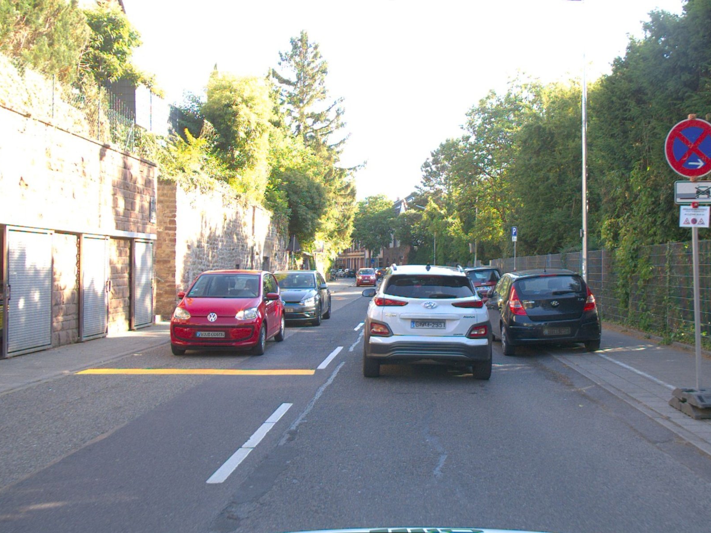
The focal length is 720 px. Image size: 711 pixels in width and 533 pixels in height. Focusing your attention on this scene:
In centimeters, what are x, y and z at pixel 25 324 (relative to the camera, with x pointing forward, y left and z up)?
(1226, 551, -92)

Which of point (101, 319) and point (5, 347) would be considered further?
point (101, 319)

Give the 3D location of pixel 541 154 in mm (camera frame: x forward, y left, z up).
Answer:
(28613, -7521, 4294)

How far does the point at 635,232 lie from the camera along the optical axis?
1685 centimetres

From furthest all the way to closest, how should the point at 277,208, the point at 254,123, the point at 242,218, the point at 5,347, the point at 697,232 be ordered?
the point at 277,208 → the point at 242,218 → the point at 254,123 → the point at 697,232 → the point at 5,347

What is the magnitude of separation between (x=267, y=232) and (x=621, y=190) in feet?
62.9

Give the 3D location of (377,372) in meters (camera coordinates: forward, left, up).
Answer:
(9.72, -0.29, -1.37)

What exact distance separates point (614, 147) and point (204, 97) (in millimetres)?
15273

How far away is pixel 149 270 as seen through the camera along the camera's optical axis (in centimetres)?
1781

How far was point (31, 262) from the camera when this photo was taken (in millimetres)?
12300

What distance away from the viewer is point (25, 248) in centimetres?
1229

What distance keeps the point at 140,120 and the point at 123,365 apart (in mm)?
11209

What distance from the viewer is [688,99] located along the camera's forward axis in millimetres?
11862

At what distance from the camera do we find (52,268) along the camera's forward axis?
42.5 ft

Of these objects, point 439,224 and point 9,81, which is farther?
point 439,224

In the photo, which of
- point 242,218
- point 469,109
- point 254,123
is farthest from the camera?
point 469,109

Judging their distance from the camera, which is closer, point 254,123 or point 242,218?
point 254,123

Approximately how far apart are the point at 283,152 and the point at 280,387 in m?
32.7

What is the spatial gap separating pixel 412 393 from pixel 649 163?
895 cm

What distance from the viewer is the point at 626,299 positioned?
16900 millimetres

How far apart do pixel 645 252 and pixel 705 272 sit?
306cm

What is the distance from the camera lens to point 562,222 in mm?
26444

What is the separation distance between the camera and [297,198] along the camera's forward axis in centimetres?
3822
